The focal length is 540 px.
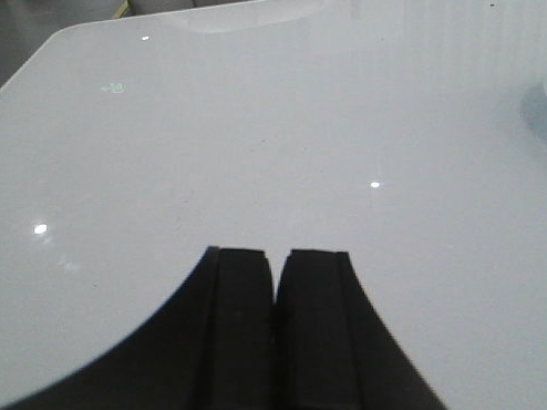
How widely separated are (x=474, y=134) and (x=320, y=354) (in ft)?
1.296

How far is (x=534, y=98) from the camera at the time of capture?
0.470 metres

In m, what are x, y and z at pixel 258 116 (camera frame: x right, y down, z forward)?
(-0.014, -0.085, 0.519)

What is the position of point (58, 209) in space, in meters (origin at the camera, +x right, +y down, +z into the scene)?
(-0.171, 0.004, 0.437)

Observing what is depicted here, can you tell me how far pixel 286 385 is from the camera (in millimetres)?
78

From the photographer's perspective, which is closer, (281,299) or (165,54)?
(281,299)

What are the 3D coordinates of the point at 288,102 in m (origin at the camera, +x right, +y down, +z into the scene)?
(0.015, -0.102, 0.534)

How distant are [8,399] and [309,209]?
21.3 cm

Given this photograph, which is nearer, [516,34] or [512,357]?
[512,357]

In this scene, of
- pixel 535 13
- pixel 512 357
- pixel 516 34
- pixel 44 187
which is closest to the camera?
pixel 512 357

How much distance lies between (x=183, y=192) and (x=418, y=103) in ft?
0.751

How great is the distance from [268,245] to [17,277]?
0.172 metres

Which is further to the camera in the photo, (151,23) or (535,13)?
(151,23)

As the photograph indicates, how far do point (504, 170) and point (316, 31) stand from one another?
1.217 feet

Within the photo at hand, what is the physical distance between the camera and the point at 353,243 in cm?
35.5

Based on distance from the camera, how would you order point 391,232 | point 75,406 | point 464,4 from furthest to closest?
point 464,4 > point 391,232 > point 75,406

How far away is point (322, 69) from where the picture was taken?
1.924 feet

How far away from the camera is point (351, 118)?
0.490 meters

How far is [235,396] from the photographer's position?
74 millimetres

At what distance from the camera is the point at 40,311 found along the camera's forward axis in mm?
347

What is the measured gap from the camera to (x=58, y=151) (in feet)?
1.702

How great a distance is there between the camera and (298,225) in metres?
0.378

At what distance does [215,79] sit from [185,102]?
6.0 centimetres
